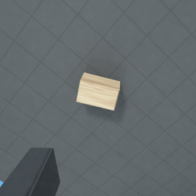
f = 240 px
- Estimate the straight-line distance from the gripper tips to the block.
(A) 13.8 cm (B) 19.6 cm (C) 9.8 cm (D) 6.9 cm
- A
